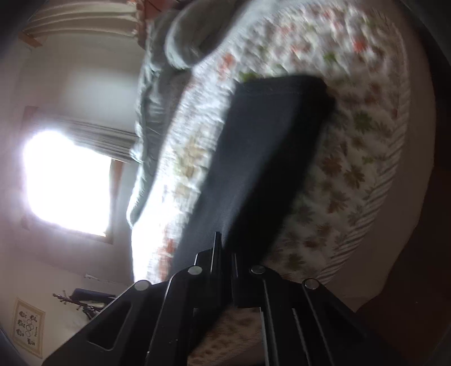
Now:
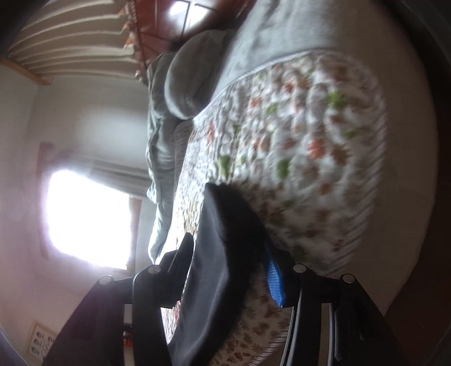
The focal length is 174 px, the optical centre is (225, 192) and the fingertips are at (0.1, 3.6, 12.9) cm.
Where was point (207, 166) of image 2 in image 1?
[219, 92]
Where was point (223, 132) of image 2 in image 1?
[246, 56]
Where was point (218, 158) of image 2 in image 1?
[240, 75]
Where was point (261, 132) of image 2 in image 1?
[298, 44]
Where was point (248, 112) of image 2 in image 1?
[278, 37]
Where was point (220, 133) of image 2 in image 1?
[242, 57]
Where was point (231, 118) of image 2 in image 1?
[258, 44]
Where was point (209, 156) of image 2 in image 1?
[224, 82]
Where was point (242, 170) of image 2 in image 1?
[277, 71]
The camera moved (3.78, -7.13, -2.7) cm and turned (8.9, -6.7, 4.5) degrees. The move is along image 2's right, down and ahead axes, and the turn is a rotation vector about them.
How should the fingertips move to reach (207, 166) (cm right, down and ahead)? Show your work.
Same point in image 1: (219, 92)
Lens distortion: too large to triangulate
Estimated depth ≈ 25.8 cm
Right of the camera = (x − centre x) × depth ÷ focal length = (207 − 225) × 25.8 ÷ 174 = -2.7 cm
Down from the camera = (y − centre y) × depth ÷ focal length = (166 − 192) × 25.8 ÷ 174 = -3.9 cm
Offset = (right, down, depth) − fingertips = (-2.7, -3.9, 25.8) − (0.1, 3.6, 12.9) = (-2.8, -7.5, 12.9) cm
Is that point where the fingertips would close? no
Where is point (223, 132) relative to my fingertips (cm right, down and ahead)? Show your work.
Same point in image 1: (246, 56)
Lens distortion: too large to triangulate
Estimated depth ≈ 21.7 cm
Right of the camera ≈ -0.3 cm
Down from the camera ≈ -7.8 cm
Offset = (right, down, depth) − fingertips = (-0.3, -7.8, 21.7) − (0.1, 3.6, 12.9) = (-0.4, -11.4, 8.8) cm
Is that point where the fingertips would close? no
